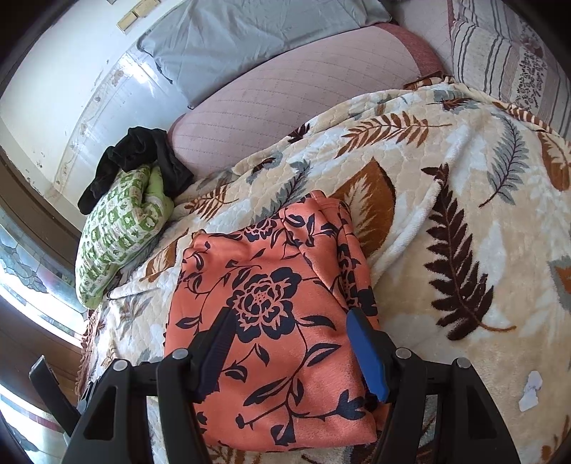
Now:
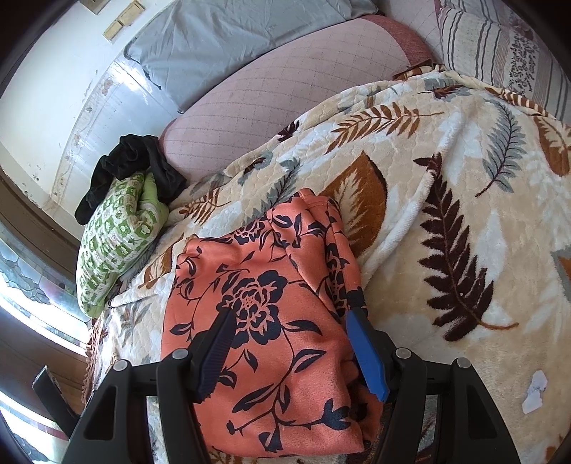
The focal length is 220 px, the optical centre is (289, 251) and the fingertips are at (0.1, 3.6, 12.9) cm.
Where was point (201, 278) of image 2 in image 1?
[209, 272]
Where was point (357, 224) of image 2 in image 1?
[365, 227]
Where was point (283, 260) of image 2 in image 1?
[297, 258]
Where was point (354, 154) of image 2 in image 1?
[364, 159]
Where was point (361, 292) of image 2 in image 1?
[371, 291]
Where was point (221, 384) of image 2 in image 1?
[231, 378]
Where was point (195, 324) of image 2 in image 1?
[204, 318]
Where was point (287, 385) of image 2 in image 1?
[300, 379]
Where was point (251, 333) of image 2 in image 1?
[263, 327]
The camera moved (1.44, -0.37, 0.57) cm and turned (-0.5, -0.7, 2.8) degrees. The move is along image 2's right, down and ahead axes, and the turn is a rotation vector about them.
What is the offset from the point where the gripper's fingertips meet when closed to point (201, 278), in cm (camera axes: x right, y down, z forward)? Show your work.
Match in image 1: (209, 272)
Lens distortion: too large to triangulate
Estimated depth ~ 24.5 cm
Right of the camera ~ -10.5 cm
Down from the camera ~ 3.2 cm
From the fingertips = (right, down, depth) - fingertips = (-10.5, 3.2, 24.5) - (0.1, 3.6, 12.9) = (-10.6, -0.4, 11.6) cm
Between the fingers? no
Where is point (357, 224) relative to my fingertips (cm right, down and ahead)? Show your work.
Match in image 1: (365, 227)
Lens distortion: too large to triangulate
Estimated depth ~ 22.7 cm
Right of the camera ~ 7.3 cm
Down from the camera ~ -2.9 cm
From the fingertips = (right, down, depth) - fingertips = (7.3, -2.9, 22.7) - (0.1, 3.6, 12.9) = (7.2, -6.5, 9.8) cm
Between the fingers? no
